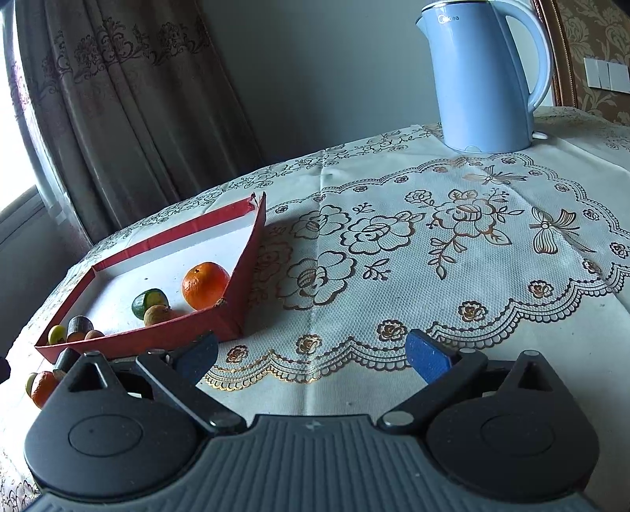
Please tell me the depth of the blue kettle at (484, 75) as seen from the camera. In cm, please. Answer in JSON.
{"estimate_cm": 28.5}
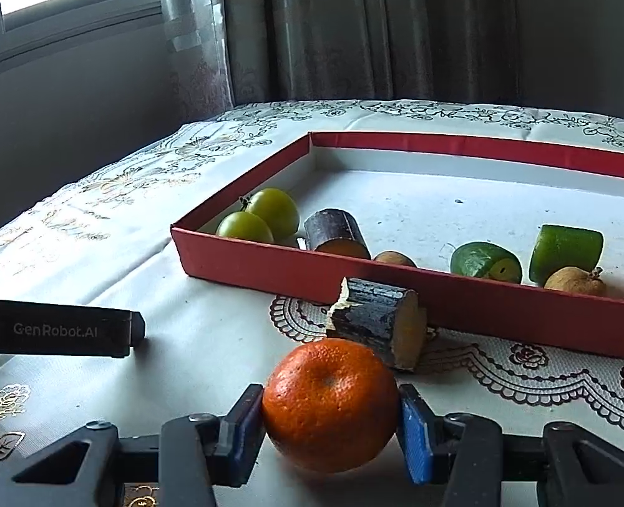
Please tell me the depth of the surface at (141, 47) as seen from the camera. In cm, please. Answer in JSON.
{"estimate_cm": 84.4}
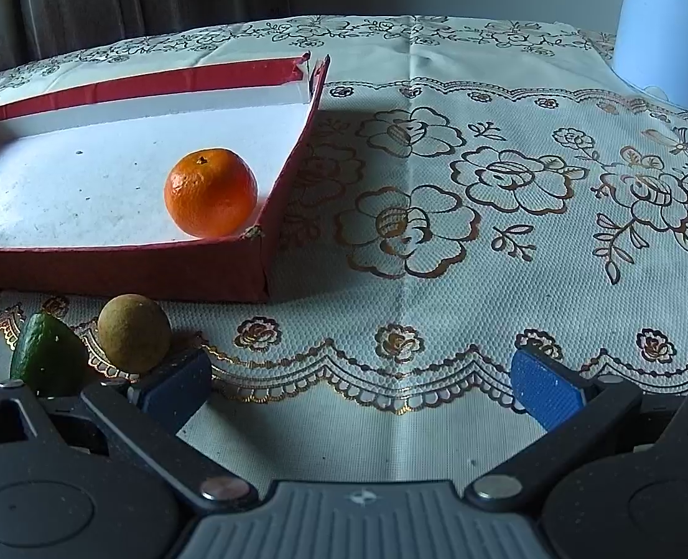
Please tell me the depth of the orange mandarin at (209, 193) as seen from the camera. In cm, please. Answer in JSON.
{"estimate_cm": 19.5}
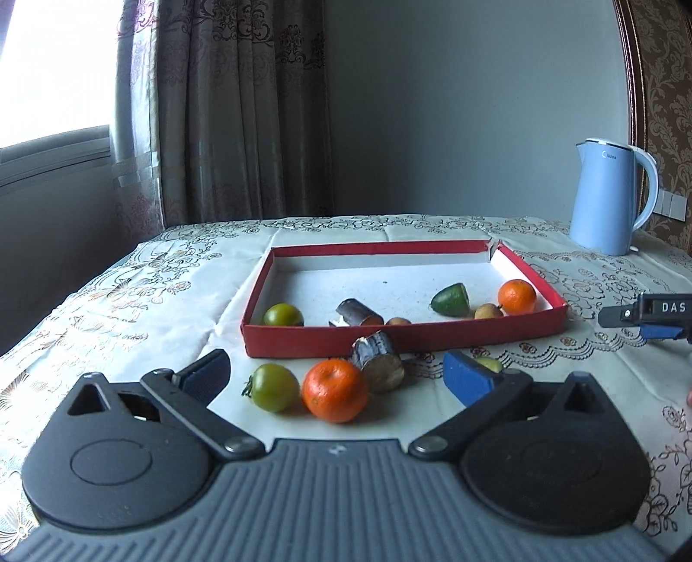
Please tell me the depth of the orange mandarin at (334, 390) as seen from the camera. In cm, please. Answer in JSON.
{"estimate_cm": 19.5}
